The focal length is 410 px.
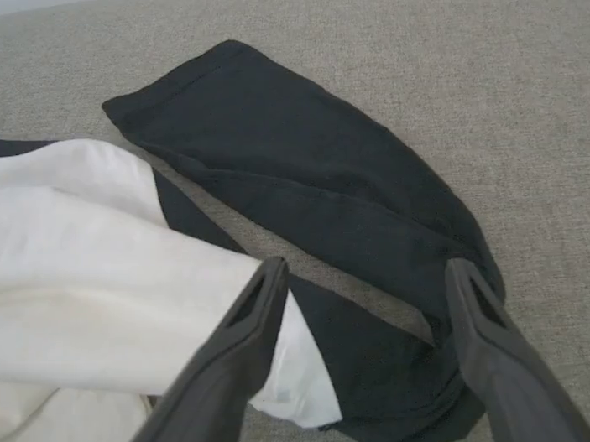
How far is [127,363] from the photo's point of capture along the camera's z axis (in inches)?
6.63

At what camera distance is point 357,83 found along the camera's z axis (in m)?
0.257

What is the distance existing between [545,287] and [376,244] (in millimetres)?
79

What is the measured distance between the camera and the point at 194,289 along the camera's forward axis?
0.176m

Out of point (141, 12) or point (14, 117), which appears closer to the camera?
point (14, 117)

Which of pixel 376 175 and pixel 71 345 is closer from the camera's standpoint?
pixel 71 345

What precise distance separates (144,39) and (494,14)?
260 millimetres

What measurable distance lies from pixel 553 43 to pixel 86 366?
1.034ft

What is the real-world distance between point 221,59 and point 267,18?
6.5 centimetres

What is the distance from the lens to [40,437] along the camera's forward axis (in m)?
0.191

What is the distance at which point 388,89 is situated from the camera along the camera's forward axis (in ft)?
0.821

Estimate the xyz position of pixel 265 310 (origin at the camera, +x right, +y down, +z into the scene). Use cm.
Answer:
(-0.6, 1.9, 9.1)

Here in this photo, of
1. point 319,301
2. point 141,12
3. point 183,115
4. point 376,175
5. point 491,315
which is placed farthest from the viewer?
point 141,12

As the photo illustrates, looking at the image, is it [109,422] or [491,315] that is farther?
[109,422]

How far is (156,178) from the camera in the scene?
21.8 centimetres

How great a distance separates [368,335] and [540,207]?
0.362 ft

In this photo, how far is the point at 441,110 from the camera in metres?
0.234

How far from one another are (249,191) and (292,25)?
156mm

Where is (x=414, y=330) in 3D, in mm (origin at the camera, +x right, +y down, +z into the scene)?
(50, 47, 173)

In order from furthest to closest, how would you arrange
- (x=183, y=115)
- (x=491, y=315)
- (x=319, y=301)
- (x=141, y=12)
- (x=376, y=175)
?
(x=141, y=12)
(x=183, y=115)
(x=376, y=175)
(x=319, y=301)
(x=491, y=315)

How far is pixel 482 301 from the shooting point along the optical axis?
88 mm

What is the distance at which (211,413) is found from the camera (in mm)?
71

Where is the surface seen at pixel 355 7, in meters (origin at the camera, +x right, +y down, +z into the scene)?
(0.045, -0.162, 0.310)
